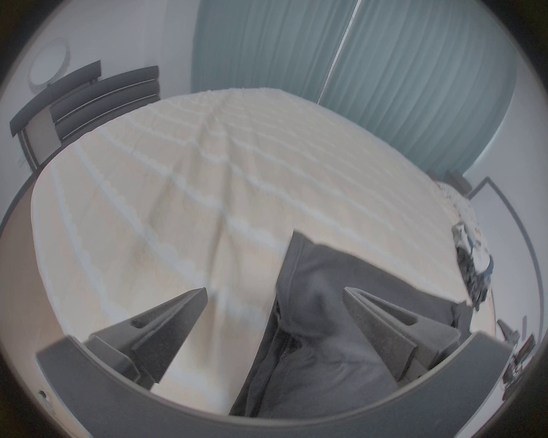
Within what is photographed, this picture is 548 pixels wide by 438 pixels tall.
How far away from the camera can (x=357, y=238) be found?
20.9 centimetres

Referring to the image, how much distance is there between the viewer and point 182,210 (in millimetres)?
158

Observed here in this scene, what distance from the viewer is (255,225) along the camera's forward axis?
17.3 cm

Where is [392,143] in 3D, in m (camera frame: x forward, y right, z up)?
(1.107, 1.164, 0.739)

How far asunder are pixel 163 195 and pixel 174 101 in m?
0.452

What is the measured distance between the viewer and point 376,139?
0.740m

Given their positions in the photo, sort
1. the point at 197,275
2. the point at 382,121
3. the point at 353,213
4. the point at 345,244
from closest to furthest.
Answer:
the point at 197,275 < the point at 345,244 < the point at 353,213 < the point at 382,121

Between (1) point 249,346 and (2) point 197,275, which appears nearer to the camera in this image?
(1) point 249,346

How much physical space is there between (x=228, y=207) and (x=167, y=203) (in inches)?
2.94

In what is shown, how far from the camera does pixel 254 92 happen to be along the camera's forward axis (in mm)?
631

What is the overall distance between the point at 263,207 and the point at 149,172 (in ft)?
0.570

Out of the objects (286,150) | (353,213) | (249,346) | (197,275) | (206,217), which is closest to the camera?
(249,346)

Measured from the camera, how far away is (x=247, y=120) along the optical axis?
1.165ft

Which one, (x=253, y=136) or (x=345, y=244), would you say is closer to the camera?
(x=345, y=244)

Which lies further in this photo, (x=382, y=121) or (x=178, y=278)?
(x=382, y=121)

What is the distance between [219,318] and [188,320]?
0.167 ft

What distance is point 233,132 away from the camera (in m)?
0.295

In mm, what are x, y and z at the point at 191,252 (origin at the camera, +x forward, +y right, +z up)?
(135, -82, -34)

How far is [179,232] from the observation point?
14.3 centimetres

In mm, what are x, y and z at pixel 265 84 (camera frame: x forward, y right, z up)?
(1203, -80, 1390)

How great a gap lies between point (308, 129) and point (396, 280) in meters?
0.472

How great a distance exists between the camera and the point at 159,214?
0.466 ft

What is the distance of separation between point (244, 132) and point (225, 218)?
24.0cm
